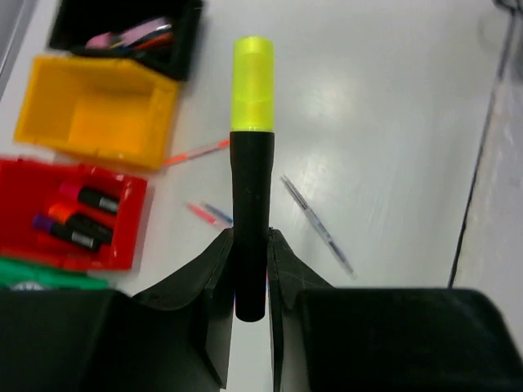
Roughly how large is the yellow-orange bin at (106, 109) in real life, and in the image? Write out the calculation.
Real size ≈ 18.4 cm
Edges: (26, 93), (170, 119)
Size in the image = sqrt((170 - 26)^2 + (119 - 93)^2) = 146 px
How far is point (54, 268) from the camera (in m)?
0.391
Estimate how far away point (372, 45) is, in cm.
42.1
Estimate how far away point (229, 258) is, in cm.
10.8
